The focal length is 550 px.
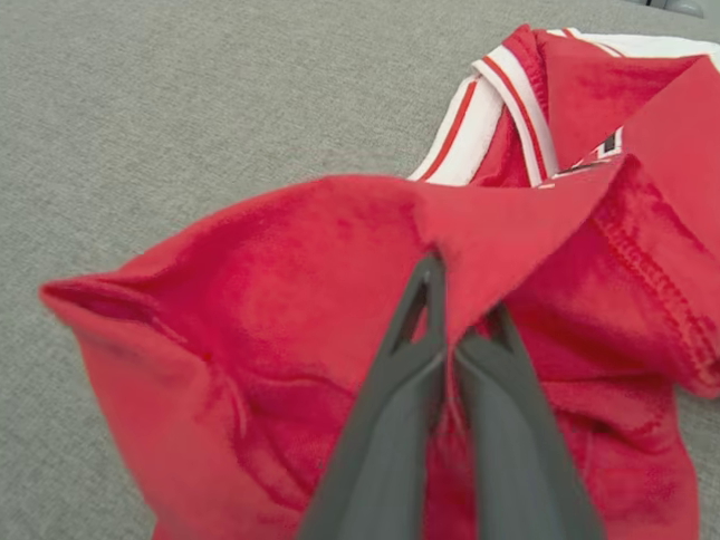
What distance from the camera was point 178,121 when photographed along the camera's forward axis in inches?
9.87

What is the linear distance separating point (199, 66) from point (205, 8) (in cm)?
6.1

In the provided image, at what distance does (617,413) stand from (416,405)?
7.9 cm

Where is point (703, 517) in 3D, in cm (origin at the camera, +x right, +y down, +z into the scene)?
(9.0, 6.5, 13.8)

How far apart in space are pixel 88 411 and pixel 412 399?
14.1 centimetres

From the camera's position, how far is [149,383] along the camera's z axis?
0.413 ft

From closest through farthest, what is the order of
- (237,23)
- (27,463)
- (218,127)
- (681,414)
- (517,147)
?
(681,414), (27,463), (517,147), (218,127), (237,23)

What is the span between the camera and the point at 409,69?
25.8 cm

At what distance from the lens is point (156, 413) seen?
12.4 centimetres

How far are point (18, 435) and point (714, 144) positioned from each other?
0.724 ft

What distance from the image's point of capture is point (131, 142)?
24.6 centimetres

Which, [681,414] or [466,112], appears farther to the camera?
[466,112]

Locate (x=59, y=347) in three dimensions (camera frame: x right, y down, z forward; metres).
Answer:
(-0.097, 0.025, 0.194)

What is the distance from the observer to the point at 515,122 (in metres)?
0.214

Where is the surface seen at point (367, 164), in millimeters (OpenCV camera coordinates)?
(3, -42, 221)

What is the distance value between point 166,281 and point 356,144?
118 millimetres

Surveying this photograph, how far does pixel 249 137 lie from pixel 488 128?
0.333 feet

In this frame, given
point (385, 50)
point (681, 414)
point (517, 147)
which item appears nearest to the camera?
point (681, 414)

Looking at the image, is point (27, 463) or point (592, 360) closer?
point (592, 360)

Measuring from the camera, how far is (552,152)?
0.658ft

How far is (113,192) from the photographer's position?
0.752 feet

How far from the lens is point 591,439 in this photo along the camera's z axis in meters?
0.132

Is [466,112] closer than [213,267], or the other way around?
[213,267]
